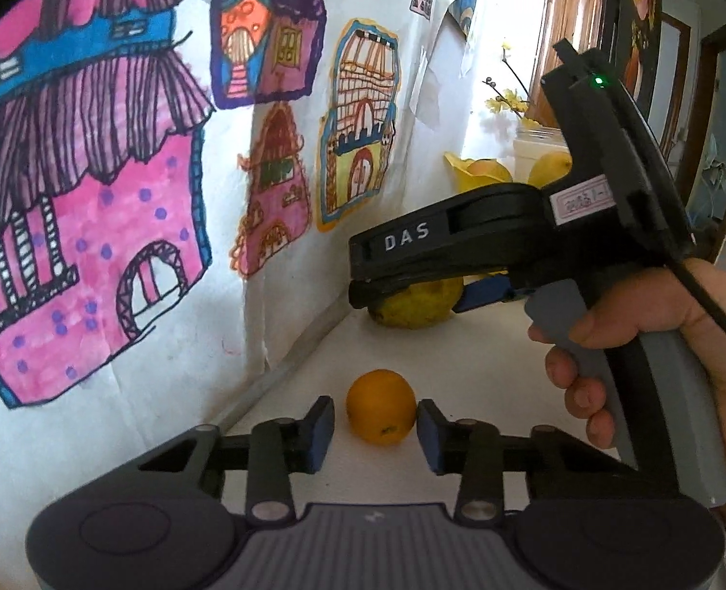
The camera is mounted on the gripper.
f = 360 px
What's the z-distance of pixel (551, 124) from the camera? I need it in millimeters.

roughly 364 mm

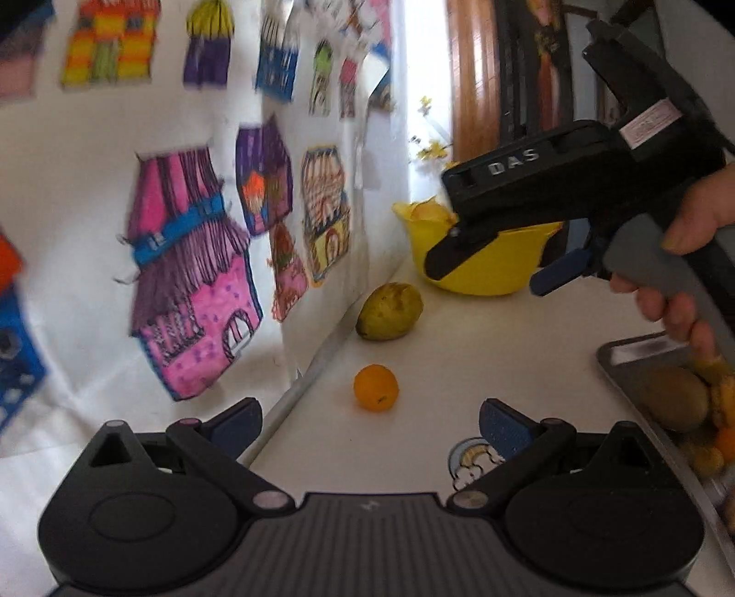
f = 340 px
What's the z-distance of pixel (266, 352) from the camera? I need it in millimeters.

roughly 195 mm

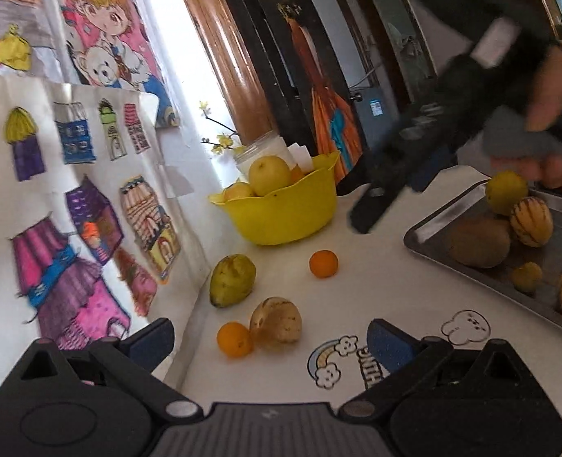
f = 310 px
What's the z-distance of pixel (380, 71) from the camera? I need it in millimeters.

roughly 2112 mm

